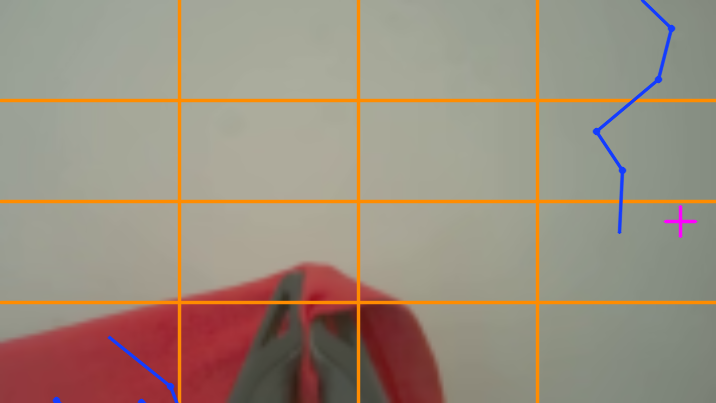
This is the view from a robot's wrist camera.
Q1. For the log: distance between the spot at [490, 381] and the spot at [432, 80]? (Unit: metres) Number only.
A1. 0.118

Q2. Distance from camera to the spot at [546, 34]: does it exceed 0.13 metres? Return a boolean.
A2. true

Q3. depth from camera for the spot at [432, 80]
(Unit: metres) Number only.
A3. 0.176

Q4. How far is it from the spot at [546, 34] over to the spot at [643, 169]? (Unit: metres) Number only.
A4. 0.064

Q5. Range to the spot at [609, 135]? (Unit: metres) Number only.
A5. 0.174

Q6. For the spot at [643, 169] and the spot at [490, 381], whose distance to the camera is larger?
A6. spot at [643, 169]

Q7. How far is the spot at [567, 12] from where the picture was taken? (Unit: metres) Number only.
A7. 0.180

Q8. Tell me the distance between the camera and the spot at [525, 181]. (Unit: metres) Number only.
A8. 0.170

